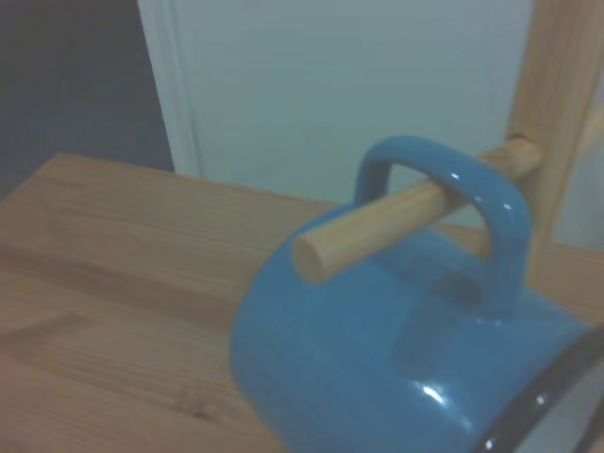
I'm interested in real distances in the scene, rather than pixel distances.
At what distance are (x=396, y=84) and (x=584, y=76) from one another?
0.57 meters

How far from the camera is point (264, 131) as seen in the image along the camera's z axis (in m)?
0.79

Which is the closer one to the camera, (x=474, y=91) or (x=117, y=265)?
(x=117, y=265)

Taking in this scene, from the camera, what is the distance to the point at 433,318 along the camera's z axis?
0.425 ft

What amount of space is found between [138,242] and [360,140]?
373 millimetres

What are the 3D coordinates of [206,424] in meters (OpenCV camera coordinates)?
(-0.055, 0.114, 0.341)

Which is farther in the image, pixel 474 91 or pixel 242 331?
pixel 474 91

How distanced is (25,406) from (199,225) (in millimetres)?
184

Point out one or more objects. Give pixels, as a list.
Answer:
- handle (452, 213)

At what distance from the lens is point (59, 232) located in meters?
0.47

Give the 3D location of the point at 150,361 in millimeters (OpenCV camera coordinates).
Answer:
(-96, 86, 376)

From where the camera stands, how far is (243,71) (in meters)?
0.74

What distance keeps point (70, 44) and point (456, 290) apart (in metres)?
2.55

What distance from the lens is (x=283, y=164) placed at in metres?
0.81

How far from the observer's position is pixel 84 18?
249.7cm

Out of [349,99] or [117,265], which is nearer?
[117,265]

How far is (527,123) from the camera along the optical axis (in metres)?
0.14

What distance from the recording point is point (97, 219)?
0.48 meters
